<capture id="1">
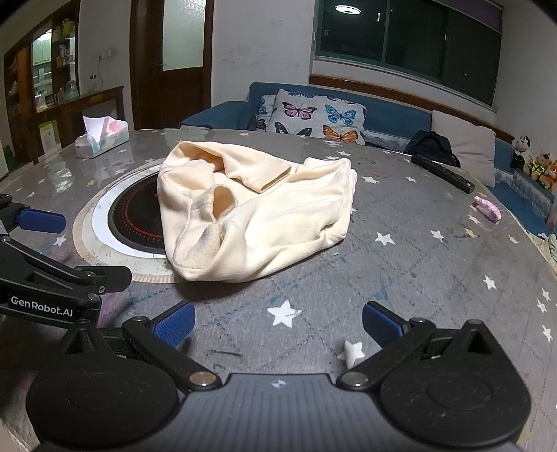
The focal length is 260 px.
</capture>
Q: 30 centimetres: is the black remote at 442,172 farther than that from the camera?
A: yes
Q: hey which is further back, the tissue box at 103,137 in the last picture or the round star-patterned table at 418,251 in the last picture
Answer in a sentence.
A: I think the tissue box.
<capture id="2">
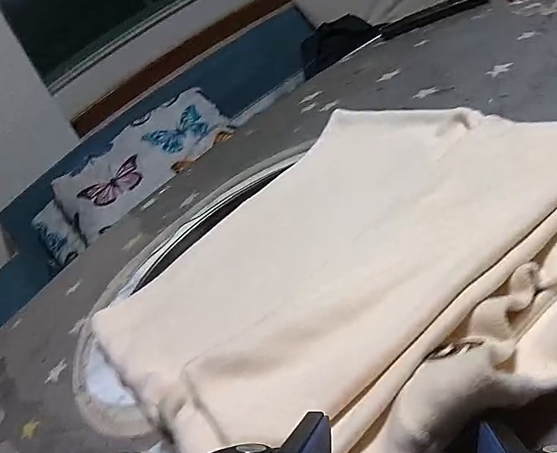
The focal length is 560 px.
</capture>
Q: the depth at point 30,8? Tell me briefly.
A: Roughly 241.3 centimetres from the viewpoint.
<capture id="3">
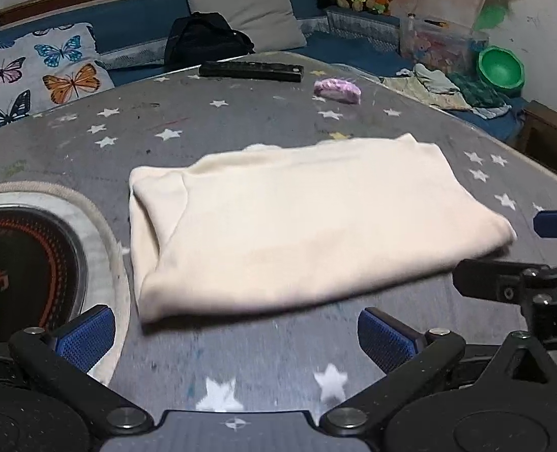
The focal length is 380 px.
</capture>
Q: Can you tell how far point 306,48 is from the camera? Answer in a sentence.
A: I'd estimate 187.5 centimetres.
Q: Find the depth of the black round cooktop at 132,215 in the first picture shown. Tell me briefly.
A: 28.8 centimetres, roughly.
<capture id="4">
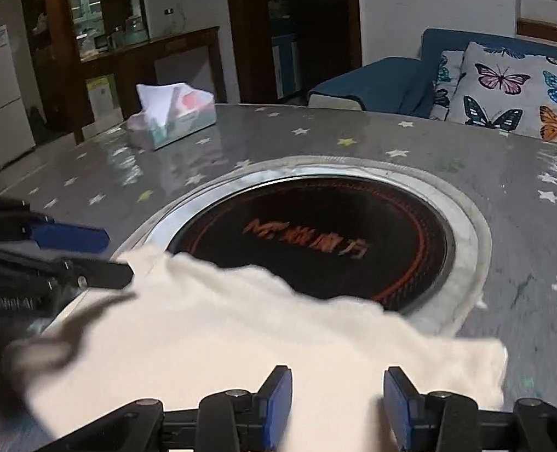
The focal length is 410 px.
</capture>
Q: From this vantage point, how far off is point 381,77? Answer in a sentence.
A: Point 381,77 sits about 143.6 centimetres away.
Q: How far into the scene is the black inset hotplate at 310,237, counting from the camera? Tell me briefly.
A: About 32.9 centimetres.
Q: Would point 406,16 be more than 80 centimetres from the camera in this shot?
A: yes
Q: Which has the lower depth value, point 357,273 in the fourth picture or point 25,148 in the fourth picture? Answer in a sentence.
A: It looks like point 357,273 in the fourth picture is nearer.
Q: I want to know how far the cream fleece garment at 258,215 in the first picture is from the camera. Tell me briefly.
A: Close to 23.5 centimetres.
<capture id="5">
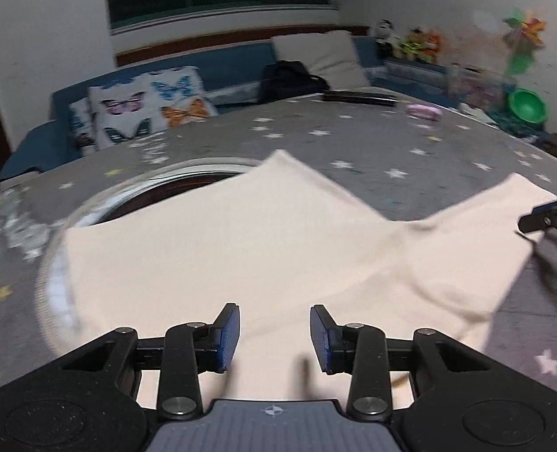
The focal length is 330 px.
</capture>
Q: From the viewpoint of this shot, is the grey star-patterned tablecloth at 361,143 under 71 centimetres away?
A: yes
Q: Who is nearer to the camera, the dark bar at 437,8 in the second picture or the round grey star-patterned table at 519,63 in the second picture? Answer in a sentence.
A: It looks like the round grey star-patterned table is nearer.
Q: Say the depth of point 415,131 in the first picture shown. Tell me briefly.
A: About 155.9 centimetres from the camera.
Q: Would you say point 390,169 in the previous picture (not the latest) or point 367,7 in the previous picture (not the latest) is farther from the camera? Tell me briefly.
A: Probably point 367,7 in the previous picture (not the latest).
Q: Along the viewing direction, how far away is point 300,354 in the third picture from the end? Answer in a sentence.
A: I'd estimate 20.0 centimetres.
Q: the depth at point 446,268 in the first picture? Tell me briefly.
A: About 23.8 centimetres from the camera.
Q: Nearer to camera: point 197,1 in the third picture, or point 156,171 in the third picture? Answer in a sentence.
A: Point 156,171 in the third picture sits closer.
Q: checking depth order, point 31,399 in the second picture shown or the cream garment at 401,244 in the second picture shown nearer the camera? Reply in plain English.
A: Closer: the cream garment at 401,244 in the second picture shown
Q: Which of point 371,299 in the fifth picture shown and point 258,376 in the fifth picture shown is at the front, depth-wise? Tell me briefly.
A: Point 258,376 in the fifth picture shown, I think.
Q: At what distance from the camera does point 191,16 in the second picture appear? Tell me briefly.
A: 253.9 centimetres or so.
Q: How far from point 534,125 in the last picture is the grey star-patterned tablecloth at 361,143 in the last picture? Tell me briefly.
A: 163.7 centimetres
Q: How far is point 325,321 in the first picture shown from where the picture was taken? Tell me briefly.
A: Approximately 18.6 centimetres.
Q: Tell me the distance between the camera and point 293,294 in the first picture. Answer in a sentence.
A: The camera is 20.6 centimetres from point 293,294 in the first picture.
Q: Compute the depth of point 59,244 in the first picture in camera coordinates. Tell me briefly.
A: Approximately 22.7 centimetres.
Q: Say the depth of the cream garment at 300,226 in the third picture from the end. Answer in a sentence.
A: The camera is 24.3 centimetres from the cream garment at 300,226 in the third picture from the end.
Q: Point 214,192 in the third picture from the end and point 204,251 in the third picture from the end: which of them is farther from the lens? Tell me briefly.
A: Farther: point 214,192 in the third picture from the end
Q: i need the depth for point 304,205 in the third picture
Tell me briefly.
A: Depth: 25.8 centimetres.
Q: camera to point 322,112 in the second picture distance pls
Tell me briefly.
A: About 58.5 centimetres from the camera.
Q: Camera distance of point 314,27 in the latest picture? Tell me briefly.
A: Somewhere near 239.0 centimetres.
